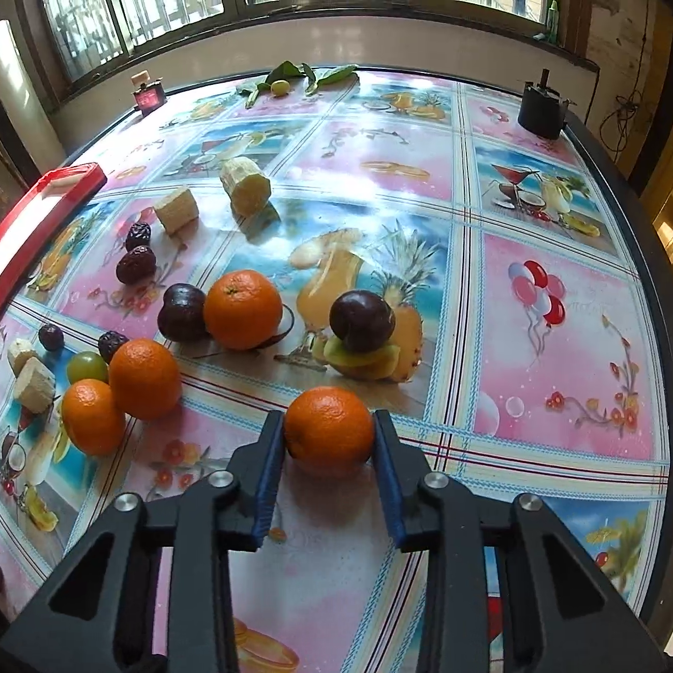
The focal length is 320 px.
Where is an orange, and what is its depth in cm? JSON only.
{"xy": [242, 307], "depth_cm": 13.0}
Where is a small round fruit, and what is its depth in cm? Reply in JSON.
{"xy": [86, 365], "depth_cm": 13.6}
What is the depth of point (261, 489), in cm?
7.7
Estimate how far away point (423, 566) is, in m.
0.097
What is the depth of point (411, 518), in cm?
6.8
